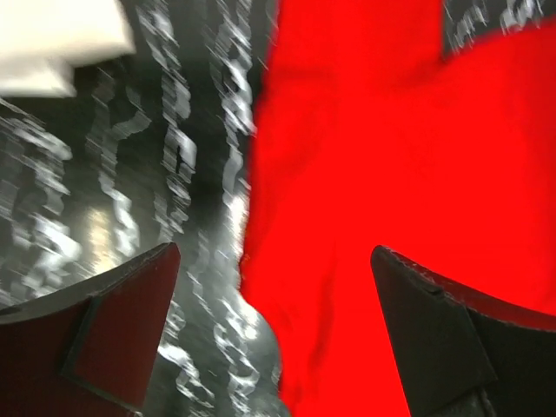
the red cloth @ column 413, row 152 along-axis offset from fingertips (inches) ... 8.0
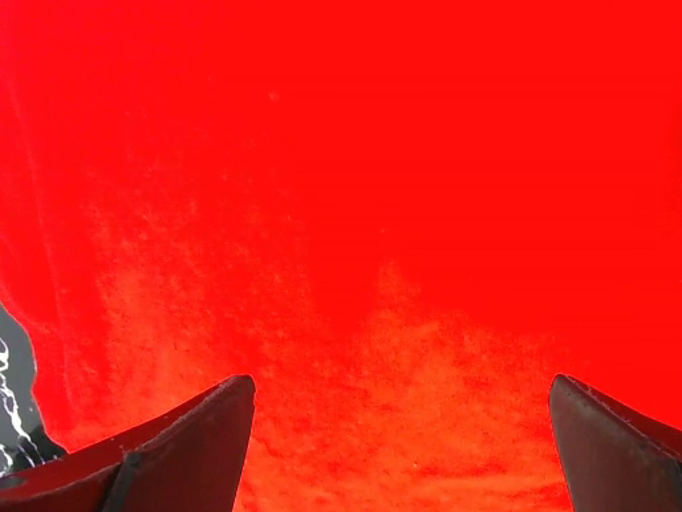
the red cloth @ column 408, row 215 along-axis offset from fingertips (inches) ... 3.2
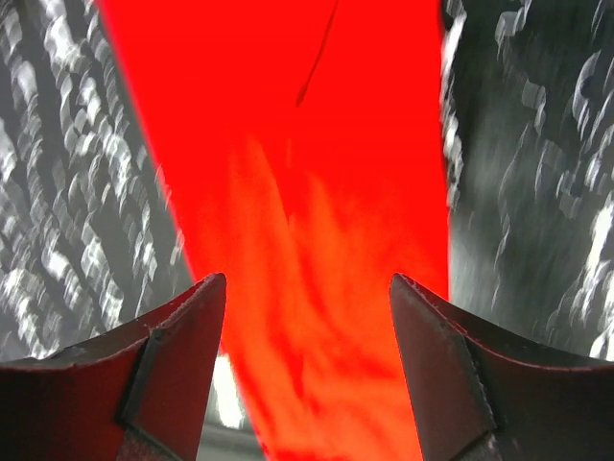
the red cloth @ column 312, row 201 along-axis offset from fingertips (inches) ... 5.2
